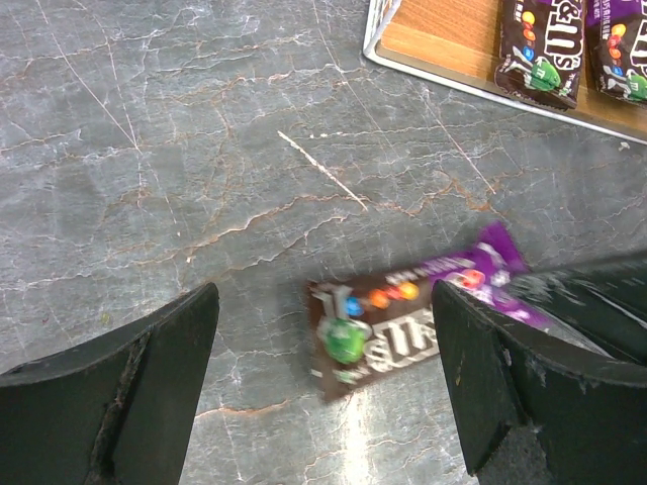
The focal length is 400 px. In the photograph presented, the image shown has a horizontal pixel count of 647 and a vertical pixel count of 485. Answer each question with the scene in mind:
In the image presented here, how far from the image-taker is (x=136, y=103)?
0.689 feet

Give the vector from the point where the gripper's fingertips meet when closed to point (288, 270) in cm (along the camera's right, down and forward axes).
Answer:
(-2.0, -0.4, 6.6)

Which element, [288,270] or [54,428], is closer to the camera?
[54,428]

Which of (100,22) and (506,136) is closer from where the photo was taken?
(100,22)

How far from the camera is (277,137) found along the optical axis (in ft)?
0.741

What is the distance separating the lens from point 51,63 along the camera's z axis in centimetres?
20.3

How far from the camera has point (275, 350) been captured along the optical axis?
8.16 inches

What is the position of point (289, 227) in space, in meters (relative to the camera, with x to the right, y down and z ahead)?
(-0.022, -0.009, 0.219)

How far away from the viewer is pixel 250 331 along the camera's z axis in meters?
0.206

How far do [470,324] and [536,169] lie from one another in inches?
7.88

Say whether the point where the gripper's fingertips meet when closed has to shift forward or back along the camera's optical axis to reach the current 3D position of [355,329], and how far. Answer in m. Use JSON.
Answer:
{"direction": "forward", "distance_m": 0.046}

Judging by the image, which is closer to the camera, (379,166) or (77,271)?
(77,271)

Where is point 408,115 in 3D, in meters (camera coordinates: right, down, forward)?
(0.050, -0.081, 0.248)

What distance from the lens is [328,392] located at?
8.05 inches

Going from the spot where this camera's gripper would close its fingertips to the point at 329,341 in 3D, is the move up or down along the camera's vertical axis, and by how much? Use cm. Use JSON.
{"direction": "down", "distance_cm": 2.9}

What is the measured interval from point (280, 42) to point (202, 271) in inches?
5.61

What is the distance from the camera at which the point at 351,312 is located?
19.7 centimetres

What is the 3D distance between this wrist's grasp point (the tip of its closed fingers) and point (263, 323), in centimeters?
7.1

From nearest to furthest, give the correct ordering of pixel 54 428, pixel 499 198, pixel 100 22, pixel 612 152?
pixel 54 428 < pixel 100 22 < pixel 499 198 < pixel 612 152

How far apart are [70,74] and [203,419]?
19.0 centimetres

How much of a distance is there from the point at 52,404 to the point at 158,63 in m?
0.205

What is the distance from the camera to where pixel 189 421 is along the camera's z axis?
11.9 cm

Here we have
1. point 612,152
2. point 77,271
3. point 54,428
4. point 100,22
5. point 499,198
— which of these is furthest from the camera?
point 612,152

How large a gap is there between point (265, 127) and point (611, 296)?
7.84 inches

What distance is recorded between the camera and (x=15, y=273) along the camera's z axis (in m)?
0.185

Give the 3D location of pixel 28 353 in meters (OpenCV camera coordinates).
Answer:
(-0.139, 0.051, 0.181)

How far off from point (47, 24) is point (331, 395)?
24.4 cm
